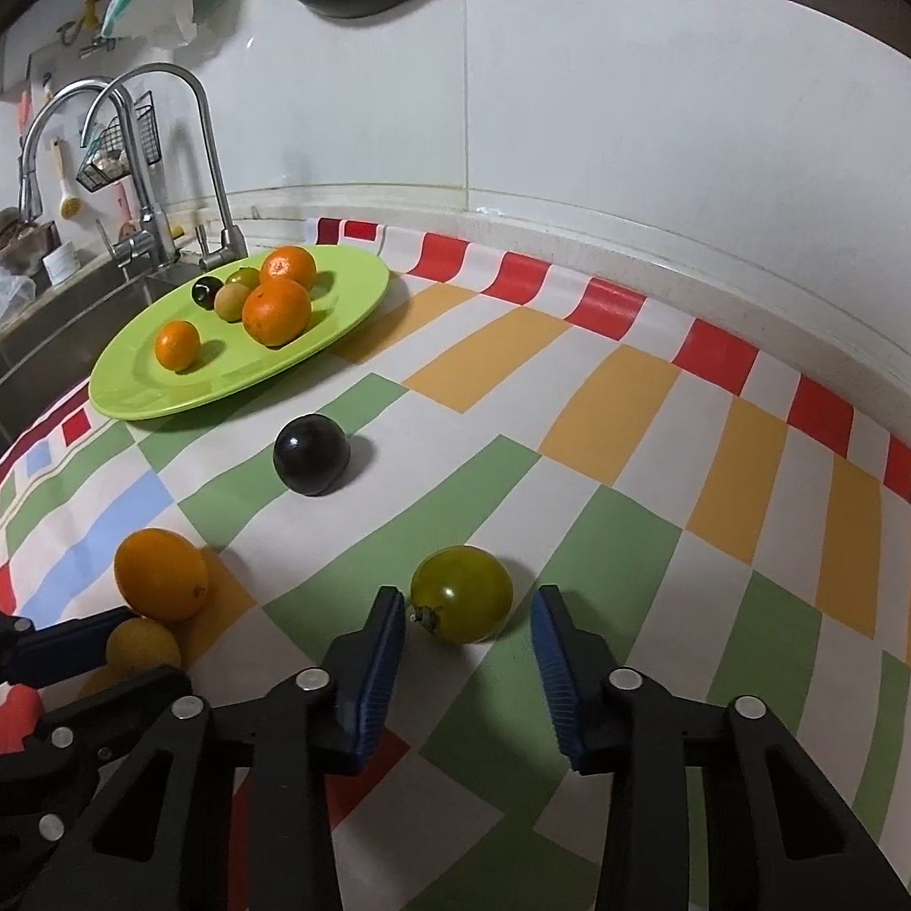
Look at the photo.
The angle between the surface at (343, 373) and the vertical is 90 degrees.
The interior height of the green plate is 0.7 in.
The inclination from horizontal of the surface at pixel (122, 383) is 18 degrees.
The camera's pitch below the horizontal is 46 degrees.
